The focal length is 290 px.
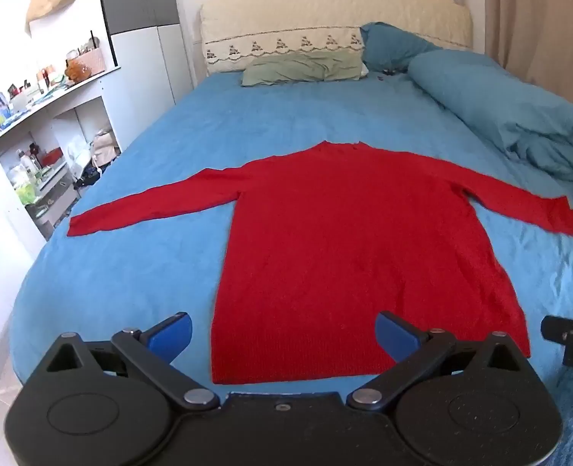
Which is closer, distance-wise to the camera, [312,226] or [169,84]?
[312,226]

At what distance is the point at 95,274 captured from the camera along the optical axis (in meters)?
0.424

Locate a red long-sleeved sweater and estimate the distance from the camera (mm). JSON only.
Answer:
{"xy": [344, 244], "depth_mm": 424}

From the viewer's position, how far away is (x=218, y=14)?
1401 mm

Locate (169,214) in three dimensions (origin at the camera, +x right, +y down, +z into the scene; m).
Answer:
(-0.231, -0.039, 0.529)

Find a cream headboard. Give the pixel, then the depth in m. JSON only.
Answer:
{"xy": [324, 19], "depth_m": 1.346}

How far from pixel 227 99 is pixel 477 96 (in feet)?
3.178

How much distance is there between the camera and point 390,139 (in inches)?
27.76

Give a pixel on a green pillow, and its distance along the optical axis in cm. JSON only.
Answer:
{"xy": [306, 68], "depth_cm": 124.8}

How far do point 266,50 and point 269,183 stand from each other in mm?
1385

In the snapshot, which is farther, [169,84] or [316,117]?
[169,84]

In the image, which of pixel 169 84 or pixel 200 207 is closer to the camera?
pixel 200 207

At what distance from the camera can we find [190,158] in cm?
71.6

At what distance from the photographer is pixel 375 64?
1.373 metres

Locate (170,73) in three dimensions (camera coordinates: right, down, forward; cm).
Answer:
(-75.4, -106.7, 155.5)

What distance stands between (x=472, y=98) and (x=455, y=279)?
2.364 ft

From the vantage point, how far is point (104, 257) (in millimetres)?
456

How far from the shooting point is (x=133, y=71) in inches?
47.00

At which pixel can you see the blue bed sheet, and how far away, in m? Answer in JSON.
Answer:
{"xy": [133, 260], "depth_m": 0.444}

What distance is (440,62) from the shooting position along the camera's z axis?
898mm

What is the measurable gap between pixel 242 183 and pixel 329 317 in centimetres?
35.2
